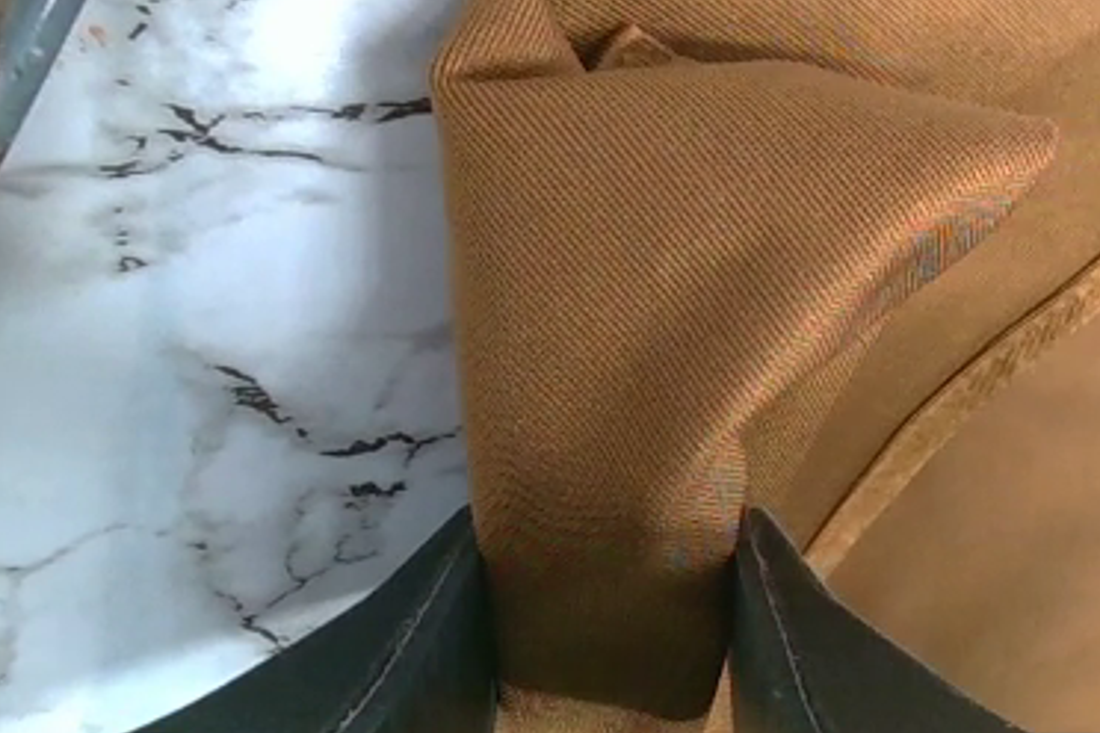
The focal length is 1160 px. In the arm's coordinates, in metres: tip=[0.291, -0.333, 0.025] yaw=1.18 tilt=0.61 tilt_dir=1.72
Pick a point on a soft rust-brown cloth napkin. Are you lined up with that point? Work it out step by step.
Soft rust-brown cloth napkin: at (968, 243)
Spot straight below the gripper: (615, 538)
Gap right in the picture ~ 0.040 m
Gap up in the picture ~ 0.037 m
Picture right, in the arm's axes = (cos(yaw), sin(yaw)) = (cos(1.18), sin(1.18)) = (0.381, 0.925)
Picture up, in the arm's axes = (-sin(yaw), cos(yaw)) = (-0.925, 0.381)
Move = gap right * picture right + gap up * picture up = 0.040 * (0.381, 0.925) + 0.037 * (-0.925, 0.381) = (-0.019, 0.051) m
Target = tip + move = (0.291, -0.333) + (-0.019, 0.051) = (0.272, -0.282) m
Length of the move = sqrt((-0.019)**2 + 0.051**2) = 0.054 m
Lined up (within 0.02 m)? 0.054 >= 0.02, so no
